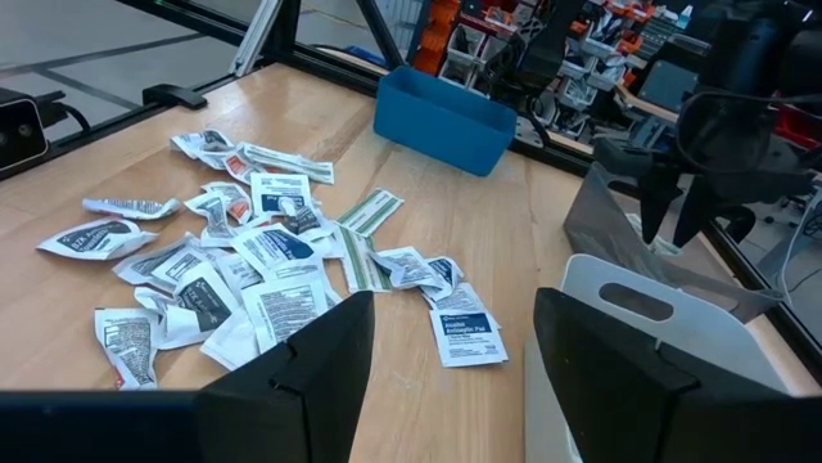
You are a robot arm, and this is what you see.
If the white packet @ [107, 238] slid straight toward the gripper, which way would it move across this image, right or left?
Right.

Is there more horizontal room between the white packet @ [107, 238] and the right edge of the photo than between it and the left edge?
Yes.

